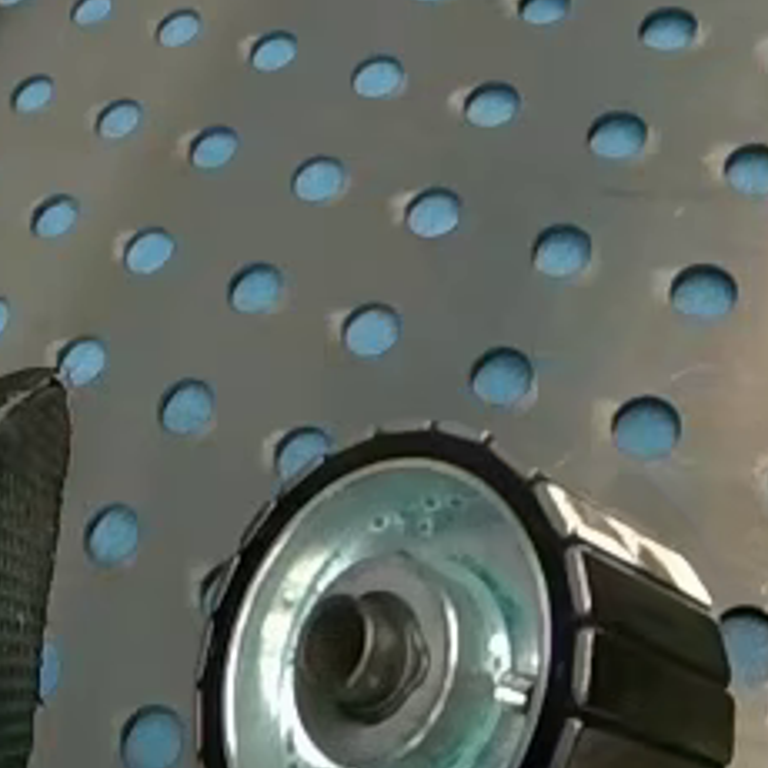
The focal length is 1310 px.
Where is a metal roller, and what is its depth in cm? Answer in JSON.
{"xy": [469, 706], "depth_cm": 9.2}
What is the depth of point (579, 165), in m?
0.15
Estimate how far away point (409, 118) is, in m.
0.16
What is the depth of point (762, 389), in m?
0.13
